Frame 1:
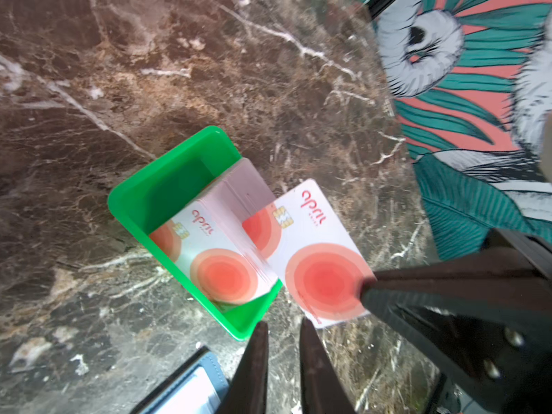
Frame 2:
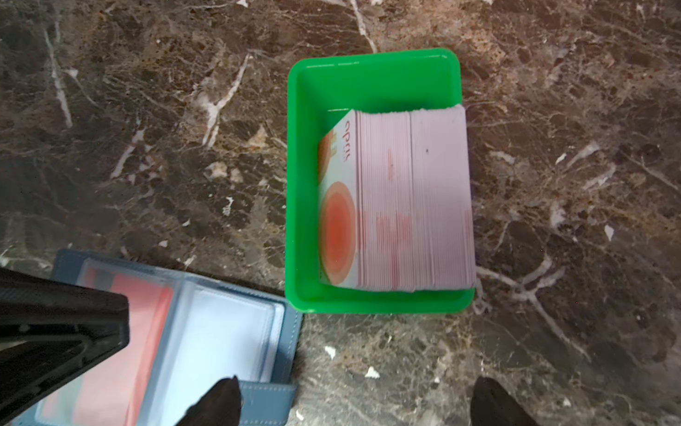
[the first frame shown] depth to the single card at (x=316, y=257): 122 mm
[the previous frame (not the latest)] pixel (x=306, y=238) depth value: 121 mm
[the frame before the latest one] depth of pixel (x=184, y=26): 223 mm
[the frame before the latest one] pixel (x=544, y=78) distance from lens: 385 mm
